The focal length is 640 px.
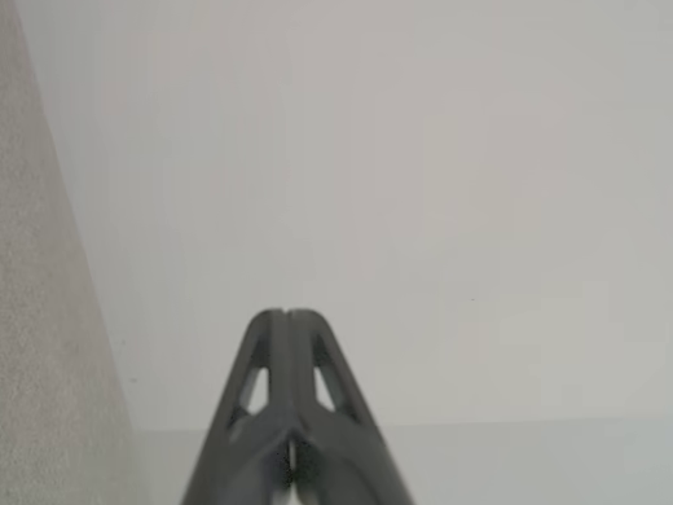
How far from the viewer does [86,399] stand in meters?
0.44

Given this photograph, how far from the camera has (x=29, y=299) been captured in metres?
0.34

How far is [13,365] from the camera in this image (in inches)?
12.23

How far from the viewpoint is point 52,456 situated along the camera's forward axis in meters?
0.36

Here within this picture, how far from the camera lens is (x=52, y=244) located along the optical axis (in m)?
0.38

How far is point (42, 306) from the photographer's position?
1.170ft
